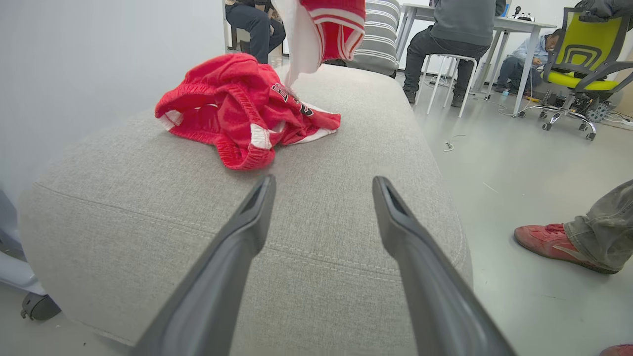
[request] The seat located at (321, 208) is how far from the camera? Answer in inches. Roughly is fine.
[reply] 9 in
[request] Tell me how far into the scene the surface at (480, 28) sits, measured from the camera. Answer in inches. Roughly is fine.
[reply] 56 in
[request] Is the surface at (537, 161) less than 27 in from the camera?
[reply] No
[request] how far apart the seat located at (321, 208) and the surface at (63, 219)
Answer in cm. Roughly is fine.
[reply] 26 cm
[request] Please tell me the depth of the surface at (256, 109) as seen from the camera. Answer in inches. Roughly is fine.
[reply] 10 in
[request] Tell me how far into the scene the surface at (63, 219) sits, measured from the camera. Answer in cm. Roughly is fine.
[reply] 23 cm
